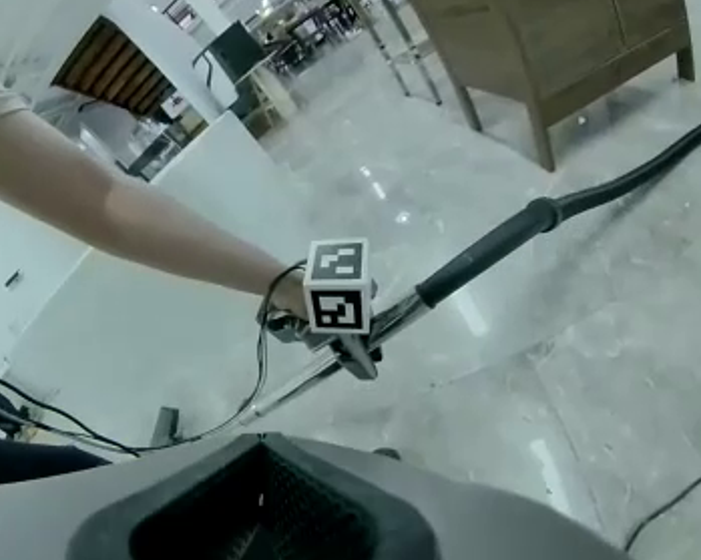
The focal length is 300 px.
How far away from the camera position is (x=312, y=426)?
64.4 cm

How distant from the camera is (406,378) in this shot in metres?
0.63

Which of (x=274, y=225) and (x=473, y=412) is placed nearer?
(x=473, y=412)

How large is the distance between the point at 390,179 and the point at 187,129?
12.852 feet

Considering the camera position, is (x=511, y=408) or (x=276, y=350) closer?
(x=511, y=408)

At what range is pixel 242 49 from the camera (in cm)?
266.6

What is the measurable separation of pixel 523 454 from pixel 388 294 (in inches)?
18.61

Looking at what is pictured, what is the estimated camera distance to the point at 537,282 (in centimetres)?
62.5

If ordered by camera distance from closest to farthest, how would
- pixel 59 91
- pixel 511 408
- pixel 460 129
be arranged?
pixel 511 408 → pixel 460 129 → pixel 59 91

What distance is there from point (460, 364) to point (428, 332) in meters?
0.11

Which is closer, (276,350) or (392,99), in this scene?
(276,350)

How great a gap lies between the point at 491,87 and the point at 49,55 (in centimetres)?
479.2

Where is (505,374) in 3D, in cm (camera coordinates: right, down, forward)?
(28.6, 16.5, 54.3)

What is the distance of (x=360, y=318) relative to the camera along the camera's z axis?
1.001 feet

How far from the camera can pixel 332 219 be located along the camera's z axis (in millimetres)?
1221

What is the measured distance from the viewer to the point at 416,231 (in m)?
0.91

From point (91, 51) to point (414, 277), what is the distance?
17.539 ft

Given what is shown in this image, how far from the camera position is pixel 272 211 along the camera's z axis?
101.6cm

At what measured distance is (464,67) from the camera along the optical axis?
85.4cm

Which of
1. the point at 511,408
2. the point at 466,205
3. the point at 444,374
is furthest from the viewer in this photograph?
the point at 466,205

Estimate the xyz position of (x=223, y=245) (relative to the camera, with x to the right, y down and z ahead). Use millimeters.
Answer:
(-140, -40, 319)

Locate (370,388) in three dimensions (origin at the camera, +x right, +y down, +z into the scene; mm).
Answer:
(50, 234, 652)

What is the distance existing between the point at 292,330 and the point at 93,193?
27.9cm
